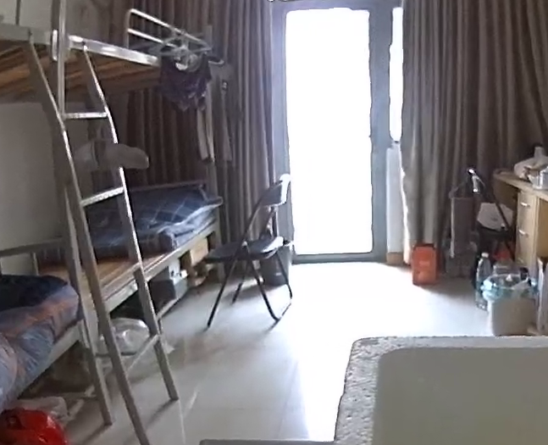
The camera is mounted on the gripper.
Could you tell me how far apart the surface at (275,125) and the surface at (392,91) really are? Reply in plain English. Measured in 3D, the distance from the surface at (275,125) to the surface at (392,91) is 0.87 m.
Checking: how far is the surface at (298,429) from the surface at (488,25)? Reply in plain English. The vector from the surface at (298,429) to the surface at (488,25) has a length of 3.04 m.
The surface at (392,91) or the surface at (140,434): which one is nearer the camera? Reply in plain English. Looking at the surface at (392,91) and the surface at (140,434), the camera sits closer to the surface at (140,434).
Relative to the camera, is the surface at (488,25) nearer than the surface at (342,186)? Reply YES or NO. YES
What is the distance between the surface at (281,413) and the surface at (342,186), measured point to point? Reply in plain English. As the crow flies, the surface at (281,413) to the surface at (342,186) is 2.28 m.
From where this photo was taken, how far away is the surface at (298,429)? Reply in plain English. The distance between the lens and the surface at (298,429) is 1.80 m.
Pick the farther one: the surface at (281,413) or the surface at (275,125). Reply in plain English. Between the surface at (275,125) and the surface at (281,413), the one that lies farther from the camera is the surface at (275,125).
